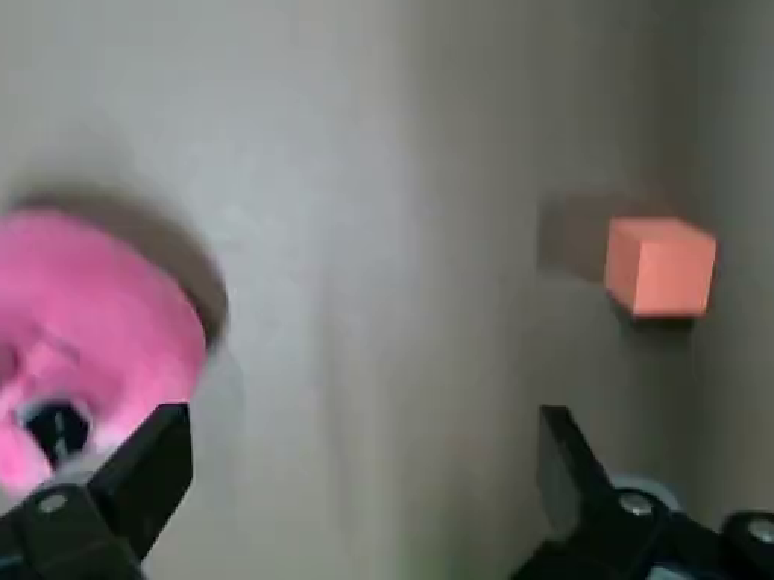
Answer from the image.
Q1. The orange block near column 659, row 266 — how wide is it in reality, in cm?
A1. 8.6 centimetres

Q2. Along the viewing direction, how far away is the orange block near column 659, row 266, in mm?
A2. 456 millimetres

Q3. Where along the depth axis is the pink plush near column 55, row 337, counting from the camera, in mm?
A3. 377 millimetres

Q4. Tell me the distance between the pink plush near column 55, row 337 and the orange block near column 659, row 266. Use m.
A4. 0.433 metres

